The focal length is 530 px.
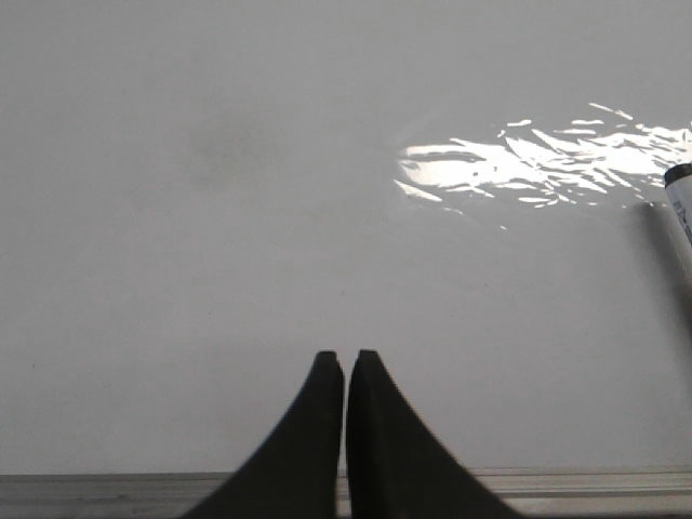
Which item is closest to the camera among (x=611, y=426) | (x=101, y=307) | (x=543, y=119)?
(x=611, y=426)

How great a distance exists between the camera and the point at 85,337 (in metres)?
0.252

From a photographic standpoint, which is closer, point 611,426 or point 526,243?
point 611,426

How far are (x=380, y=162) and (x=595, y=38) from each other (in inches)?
5.45

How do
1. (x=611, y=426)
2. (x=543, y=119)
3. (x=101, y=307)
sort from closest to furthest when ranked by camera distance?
(x=611, y=426) < (x=101, y=307) < (x=543, y=119)

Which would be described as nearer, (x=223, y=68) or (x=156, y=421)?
(x=156, y=421)

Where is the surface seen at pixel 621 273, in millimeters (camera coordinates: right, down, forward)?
(128, 16, 250)

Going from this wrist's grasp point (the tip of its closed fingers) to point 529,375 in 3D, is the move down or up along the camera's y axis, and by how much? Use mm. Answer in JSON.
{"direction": "down", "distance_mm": 28}

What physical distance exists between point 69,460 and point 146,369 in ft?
0.159

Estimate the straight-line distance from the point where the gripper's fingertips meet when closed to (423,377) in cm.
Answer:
13.2

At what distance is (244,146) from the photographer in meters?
0.279

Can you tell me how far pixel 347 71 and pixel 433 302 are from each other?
134mm

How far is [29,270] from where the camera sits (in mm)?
263

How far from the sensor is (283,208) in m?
0.268

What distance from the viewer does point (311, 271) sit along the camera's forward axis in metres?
0.258

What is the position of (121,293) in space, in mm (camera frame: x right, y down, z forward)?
(-108, 27, 258)

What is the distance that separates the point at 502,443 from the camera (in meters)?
0.231

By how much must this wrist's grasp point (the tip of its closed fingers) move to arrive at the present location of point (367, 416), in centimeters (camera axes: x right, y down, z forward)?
(0.4, -0.4, -3.1)

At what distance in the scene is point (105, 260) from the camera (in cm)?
26.3

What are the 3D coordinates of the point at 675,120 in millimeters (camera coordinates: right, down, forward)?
(167, -60, 274)

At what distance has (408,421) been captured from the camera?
0.084 metres

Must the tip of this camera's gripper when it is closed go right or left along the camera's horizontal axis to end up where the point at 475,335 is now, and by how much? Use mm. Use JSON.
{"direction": "right", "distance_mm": 59}

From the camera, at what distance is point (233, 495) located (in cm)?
6.4

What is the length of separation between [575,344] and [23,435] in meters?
0.250

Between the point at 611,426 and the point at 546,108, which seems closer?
the point at 611,426

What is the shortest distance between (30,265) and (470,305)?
21.4cm

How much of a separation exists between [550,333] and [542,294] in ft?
0.059
